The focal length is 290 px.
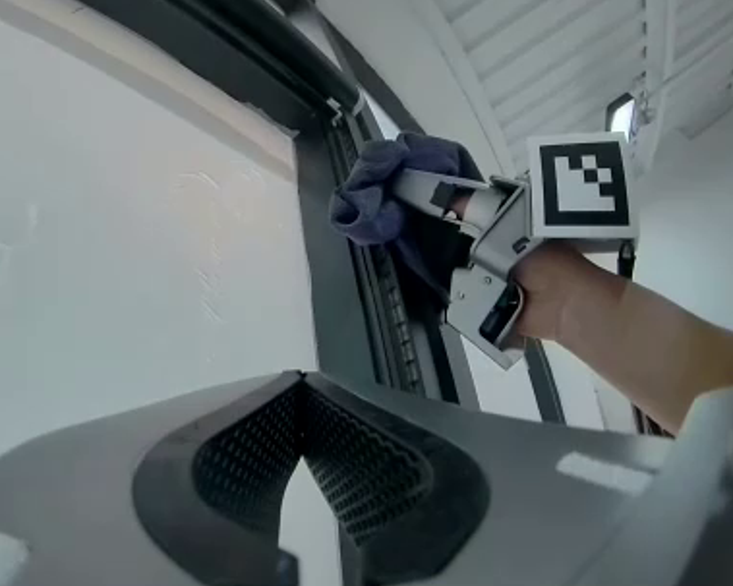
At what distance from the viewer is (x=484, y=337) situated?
210mm

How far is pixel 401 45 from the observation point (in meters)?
1.03

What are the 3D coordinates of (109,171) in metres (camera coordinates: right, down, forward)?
(-0.172, -0.078, 0.136)

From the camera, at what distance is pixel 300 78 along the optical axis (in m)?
0.28

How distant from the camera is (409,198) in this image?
0.23 m

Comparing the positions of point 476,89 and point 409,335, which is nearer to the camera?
point 409,335

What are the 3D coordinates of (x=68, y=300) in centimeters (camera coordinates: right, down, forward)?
(-15.2, 1.2, 10.4)

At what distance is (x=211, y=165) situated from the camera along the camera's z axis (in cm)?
22.3

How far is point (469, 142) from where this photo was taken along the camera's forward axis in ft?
5.65

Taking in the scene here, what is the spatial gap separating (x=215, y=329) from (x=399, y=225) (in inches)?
6.52

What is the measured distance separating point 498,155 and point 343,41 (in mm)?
1498

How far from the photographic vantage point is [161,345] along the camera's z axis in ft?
0.48

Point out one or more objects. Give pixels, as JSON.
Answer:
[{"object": "big white pane", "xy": [20, 250]}]

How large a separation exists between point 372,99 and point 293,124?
1064 mm

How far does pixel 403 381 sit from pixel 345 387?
0.426 ft

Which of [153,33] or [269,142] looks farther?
[269,142]

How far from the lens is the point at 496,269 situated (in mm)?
183

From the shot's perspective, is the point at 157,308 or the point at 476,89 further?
the point at 476,89
